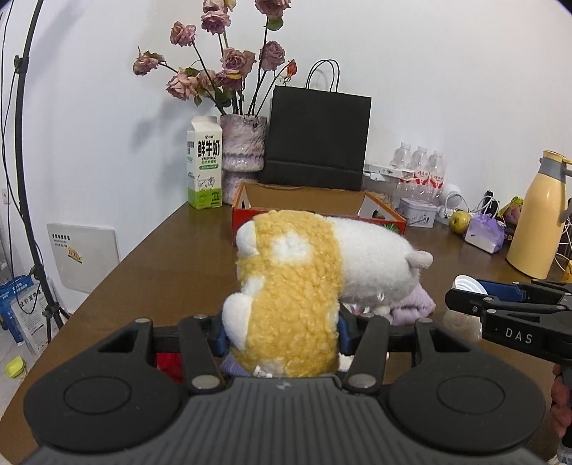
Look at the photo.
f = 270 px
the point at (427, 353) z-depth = 70mm
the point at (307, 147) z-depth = 650mm
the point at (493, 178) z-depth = 767mm
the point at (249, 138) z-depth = 630mm
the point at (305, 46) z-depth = 632mm
